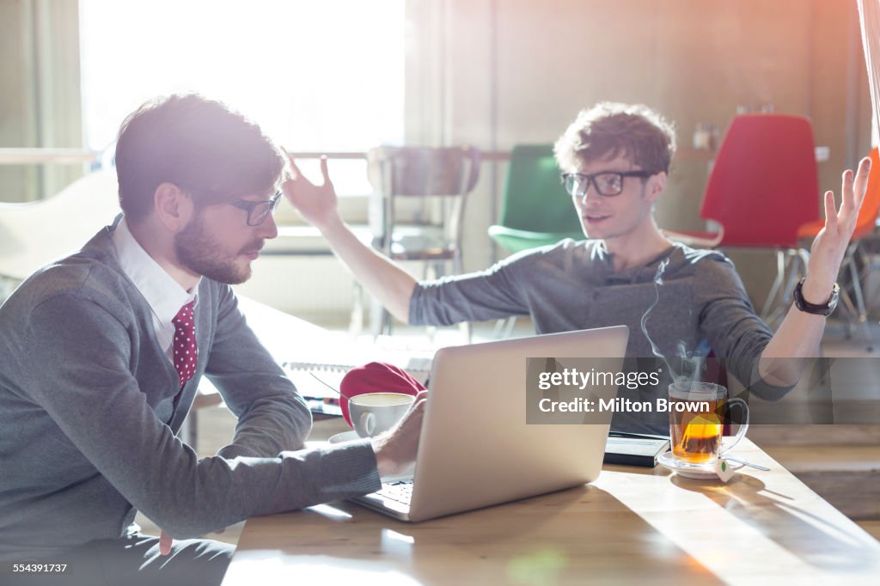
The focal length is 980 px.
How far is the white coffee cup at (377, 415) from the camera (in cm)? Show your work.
Edge pixels: (347, 406), (415, 399)
Physical size: about 8.8 cm
Size in pixels = sqrt((415 - 347)^2 + (406 - 399)^2) = 68 px
Distance = focal length * physical size / size in pixels = 980 * 8.8 / 68 = 126.8 cm
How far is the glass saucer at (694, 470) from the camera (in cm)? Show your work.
Edge pixels: (657, 459), (740, 469)
Physical size: about 10.3 cm
Size in pixels = sqrt((740 - 657)^2 + (469 - 459)^2) = 84 px
Distance = focal length * physical size / size in pixels = 980 * 10.3 / 84 = 120.2 cm
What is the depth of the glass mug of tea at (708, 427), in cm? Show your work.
Edge pixels: (700, 381), (700, 465)
Physical size: about 10.7 cm
Size in pixels = 465 - 381 = 84 px
Distance = focal length * physical size / size in pixels = 980 * 10.7 / 84 = 124.8 cm
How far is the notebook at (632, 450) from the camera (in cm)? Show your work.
Edge pixels: (606, 442), (668, 448)
Physical size: about 8.3 cm
Size in pixels = sqrt((668 - 606)^2 + (448 - 442)^2) = 62 px
Distance = focal length * physical size / size in pixels = 980 * 8.3 / 62 = 131.2 cm
